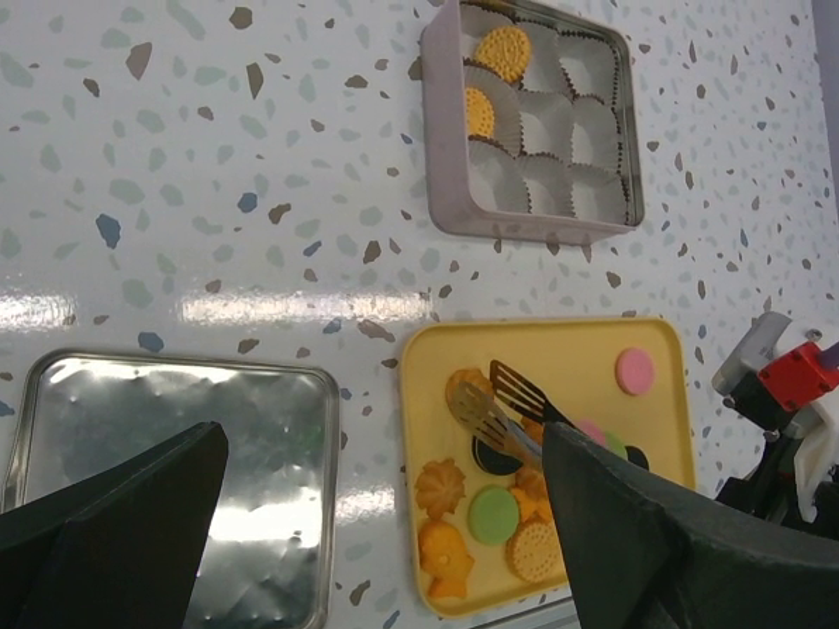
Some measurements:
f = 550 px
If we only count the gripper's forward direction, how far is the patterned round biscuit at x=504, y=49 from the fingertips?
39.4 cm.

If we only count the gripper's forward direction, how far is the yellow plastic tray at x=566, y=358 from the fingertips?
23.1 cm.

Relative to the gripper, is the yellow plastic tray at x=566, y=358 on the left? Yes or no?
No.

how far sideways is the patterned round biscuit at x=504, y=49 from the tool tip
Right by 8.7 cm.

